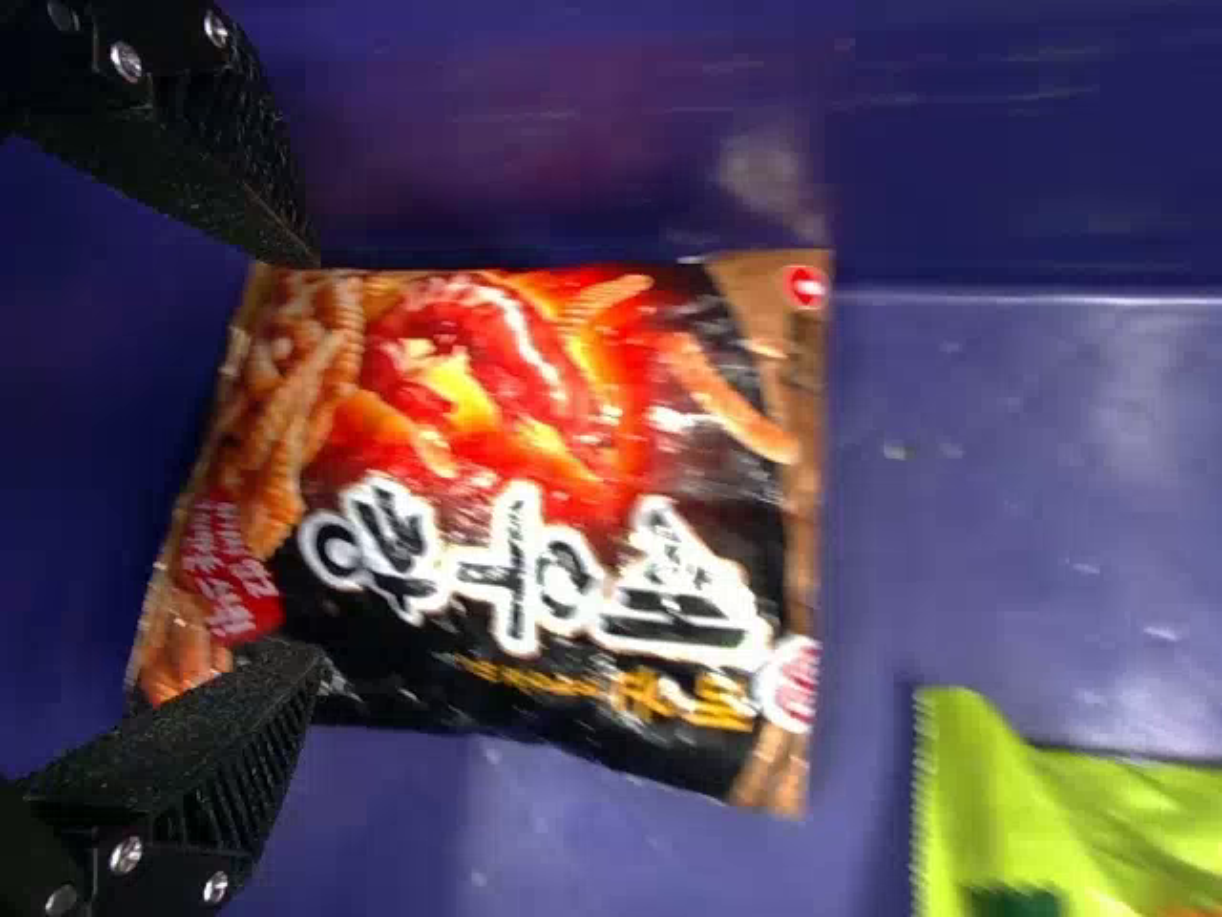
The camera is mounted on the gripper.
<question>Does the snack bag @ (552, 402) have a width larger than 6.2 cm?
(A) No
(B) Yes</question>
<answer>B</answer>
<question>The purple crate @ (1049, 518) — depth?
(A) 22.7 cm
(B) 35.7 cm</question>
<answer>A</answer>
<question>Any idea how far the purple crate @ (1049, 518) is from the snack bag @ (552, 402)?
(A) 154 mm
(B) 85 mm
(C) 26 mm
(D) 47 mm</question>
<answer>A</answer>
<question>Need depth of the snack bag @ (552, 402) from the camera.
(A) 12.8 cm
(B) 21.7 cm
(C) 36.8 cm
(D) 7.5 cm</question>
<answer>B</answer>
